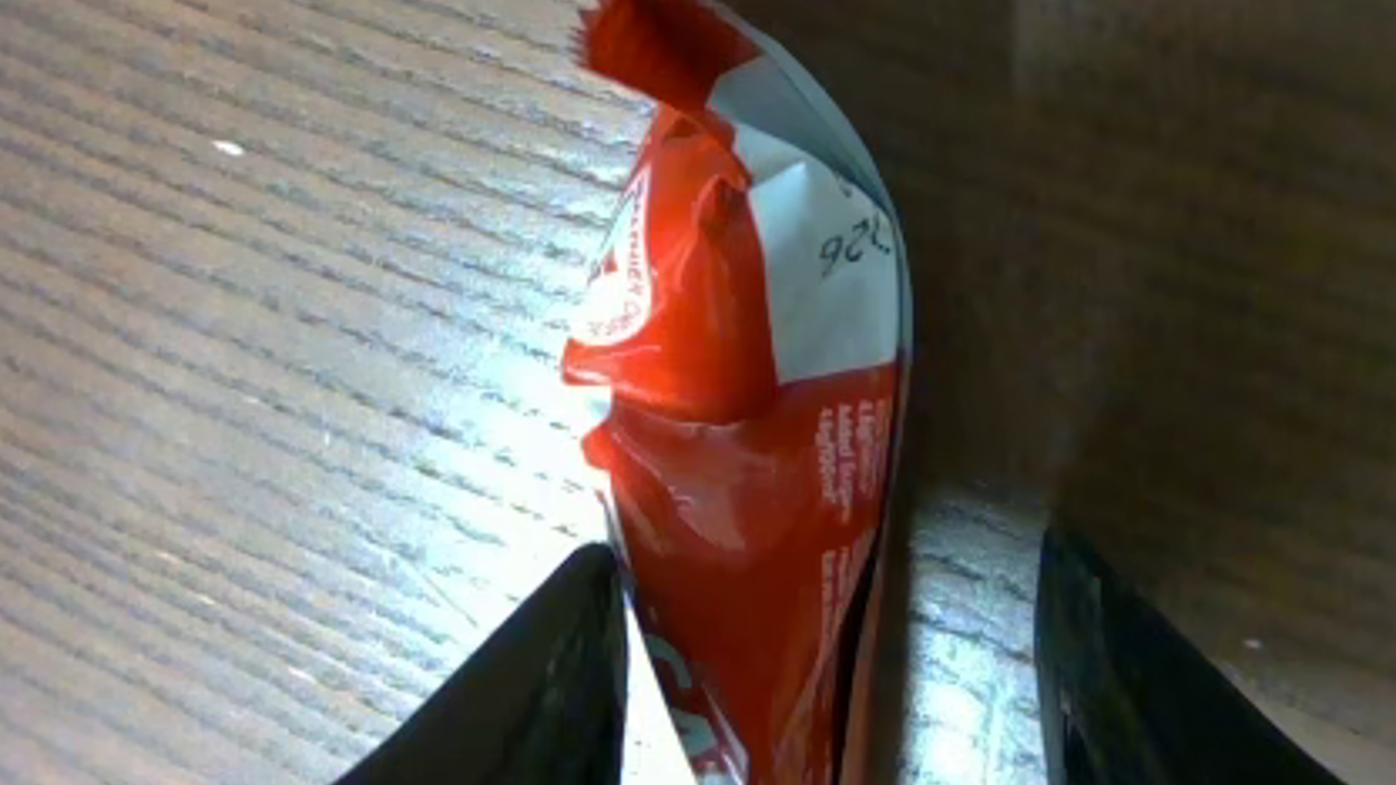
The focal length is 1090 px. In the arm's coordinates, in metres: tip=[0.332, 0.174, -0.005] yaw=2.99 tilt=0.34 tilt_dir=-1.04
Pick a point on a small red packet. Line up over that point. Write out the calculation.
Small red packet: at (739, 323)
Going straight down, the gripper lands at: (813, 639)
Error right in the image ≈ -0.002 m
Error up in the image ≈ 0.032 m
Image right, in the arm's axes = (cos(yaw), sin(yaw)) = (cos(2.99), sin(2.99)) = (-0.989, 0.151)
Image up, in the arm's axes = (-sin(yaw), cos(yaw)) = (-0.151, -0.989)
Move = error right × image right + error up × image up = -0.002 × (-0.989, 0.151) + 0.032 × (-0.151, -0.989) = (-0.003, -0.032) m
Goal = tip + move = (0.332, 0.174) + (-0.003, -0.032) = (0.329, 0.142) m
Length of the move = √((-0.003)² + (-0.032)²) = 0.032 m
Already lined up (within 0.02 m)? 0.032 ≥ 0.02, so no
